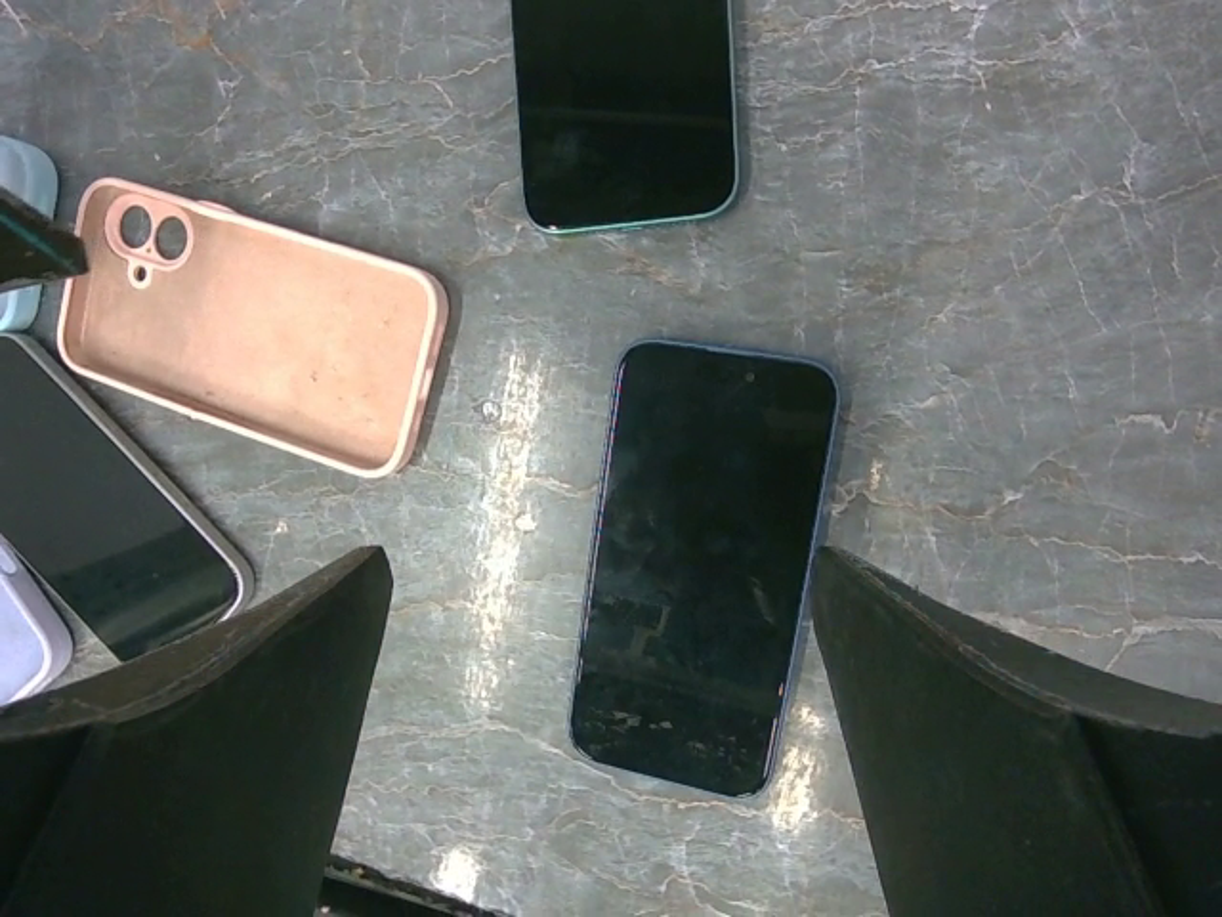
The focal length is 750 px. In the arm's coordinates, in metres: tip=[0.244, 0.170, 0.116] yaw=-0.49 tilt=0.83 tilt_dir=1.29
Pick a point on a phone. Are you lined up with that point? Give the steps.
Phone: at (718, 440)
Going straight down, the gripper lands at: (669, 507)
Offset right in the picture ≈ 0.016 m
Offset up in the picture ≈ 0.022 m
Picture right, in the arm's axes = (cos(yaw), sin(yaw)) = (cos(-0.49), sin(-0.49)) = (0.882, -0.471)
Picture up, in the arm's axes = (-sin(yaw), cos(yaw)) = (0.471, 0.882)
Move = offset right × picture right + offset up × picture up = 0.016 × (0.882, -0.471) + 0.022 × (0.471, 0.882) = (0.024, 0.012) m
New position = tip + move = (0.244, 0.170) + (0.024, 0.012) = (0.268, 0.182) m
Distance to move = √(0.024² + 0.012²) = 0.027 m
Lined up (within 0.02 m)? 0.027 ≥ 0.02, so no
